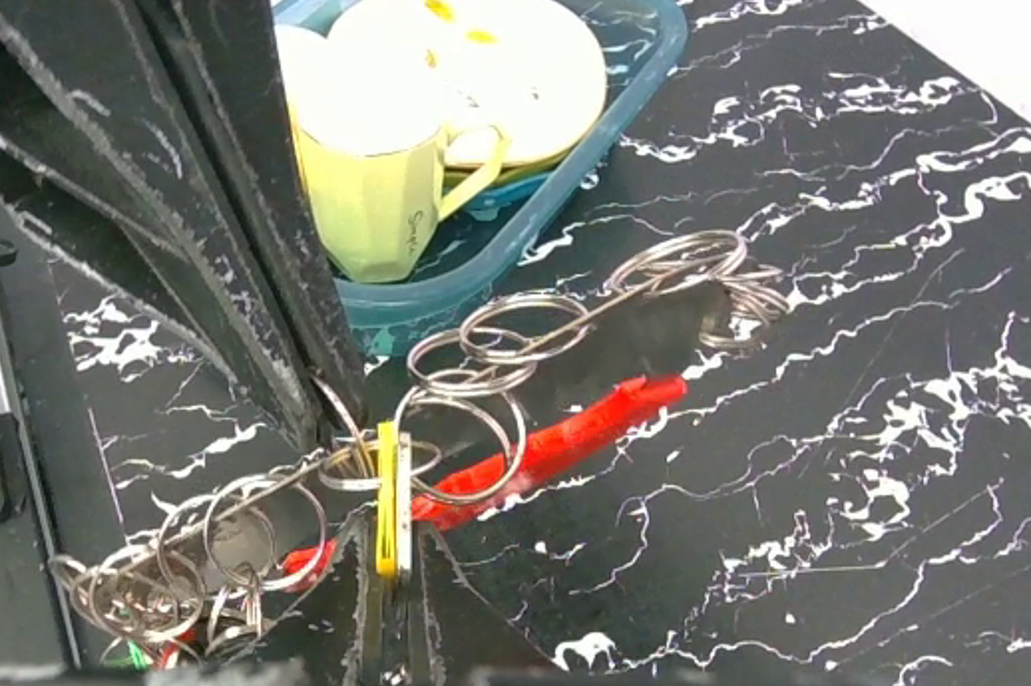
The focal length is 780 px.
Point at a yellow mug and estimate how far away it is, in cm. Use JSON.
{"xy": [371, 138], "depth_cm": 40.3}
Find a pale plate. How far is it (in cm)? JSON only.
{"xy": [518, 58], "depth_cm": 56.5}
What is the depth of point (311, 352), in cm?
12.7
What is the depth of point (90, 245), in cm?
14.7
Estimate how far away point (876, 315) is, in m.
0.48
